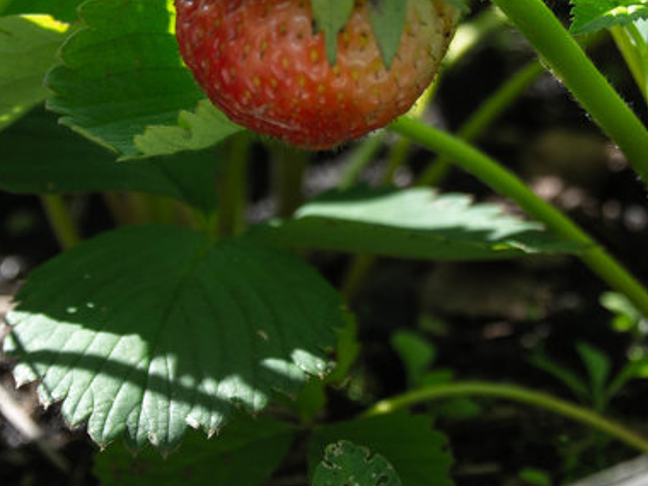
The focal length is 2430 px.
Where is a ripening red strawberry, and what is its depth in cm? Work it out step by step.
Location: (294, 43)
Endpoints: (181, 43), (457, 16)
Apparent size = sqrt((457 - 181)^2 + (43 - 16)^2) = 277 px
Real size: about 2.6 cm
Depth = focal length * real size / apparent size = 2430 * 2.6 / 277 = 22.8 cm
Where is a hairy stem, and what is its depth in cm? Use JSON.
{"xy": [572, 237], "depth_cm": 28.1}
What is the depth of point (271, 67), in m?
0.23
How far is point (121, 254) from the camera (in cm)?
28.3
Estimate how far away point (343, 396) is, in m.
0.32
